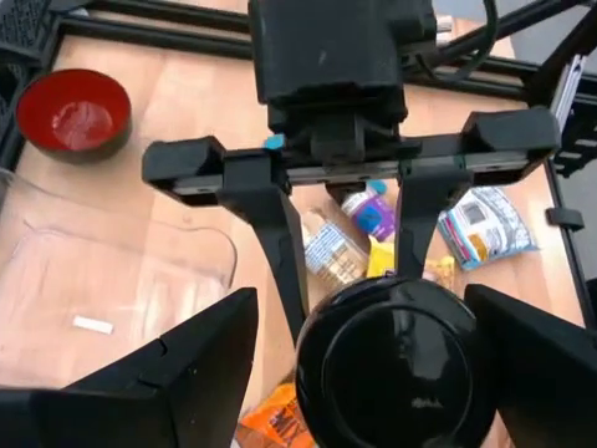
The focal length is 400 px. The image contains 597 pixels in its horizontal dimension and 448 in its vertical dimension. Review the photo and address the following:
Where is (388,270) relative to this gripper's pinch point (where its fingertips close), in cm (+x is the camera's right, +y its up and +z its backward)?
(7.6, -2.7, -29.9)

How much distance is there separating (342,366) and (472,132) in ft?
0.403

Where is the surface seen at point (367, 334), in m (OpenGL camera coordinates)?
(0.014, -0.023, -0.082)

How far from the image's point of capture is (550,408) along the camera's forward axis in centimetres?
7.0

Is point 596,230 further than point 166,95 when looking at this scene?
Yes

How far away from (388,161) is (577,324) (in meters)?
0.485

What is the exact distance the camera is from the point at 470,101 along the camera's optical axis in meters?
0.640

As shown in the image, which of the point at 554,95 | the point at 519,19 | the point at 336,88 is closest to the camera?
the point at 336,88

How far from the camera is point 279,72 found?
12.3 cm

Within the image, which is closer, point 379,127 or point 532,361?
point 532,361

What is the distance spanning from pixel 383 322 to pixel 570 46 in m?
0.672

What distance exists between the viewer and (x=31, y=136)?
0.439 m

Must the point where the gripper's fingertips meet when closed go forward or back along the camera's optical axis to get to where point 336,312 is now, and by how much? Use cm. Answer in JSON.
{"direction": "back", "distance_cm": 2.4}

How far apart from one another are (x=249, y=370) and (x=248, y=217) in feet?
0.291

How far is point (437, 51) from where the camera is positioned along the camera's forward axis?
0.590m

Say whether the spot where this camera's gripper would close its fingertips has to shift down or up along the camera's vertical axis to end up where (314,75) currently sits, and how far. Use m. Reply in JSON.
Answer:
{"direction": "up", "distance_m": 0.065}

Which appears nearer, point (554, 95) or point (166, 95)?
point (166, 95)

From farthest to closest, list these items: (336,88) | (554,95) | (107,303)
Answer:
(554,95) → (107,303) → (336,88)

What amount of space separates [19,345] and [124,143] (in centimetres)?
25.1

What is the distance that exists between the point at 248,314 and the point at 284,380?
36.0cm

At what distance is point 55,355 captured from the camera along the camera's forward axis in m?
0.408

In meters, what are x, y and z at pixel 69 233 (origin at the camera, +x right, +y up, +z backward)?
(-0.254, -0.010, -0.460)

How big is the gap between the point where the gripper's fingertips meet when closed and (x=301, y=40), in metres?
0.079

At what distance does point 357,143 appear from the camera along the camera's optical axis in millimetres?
162

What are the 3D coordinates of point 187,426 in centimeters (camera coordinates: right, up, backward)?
(-1.8, -3.3, -6.6)

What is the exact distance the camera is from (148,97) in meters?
0.549

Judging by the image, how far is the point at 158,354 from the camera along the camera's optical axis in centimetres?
7.0
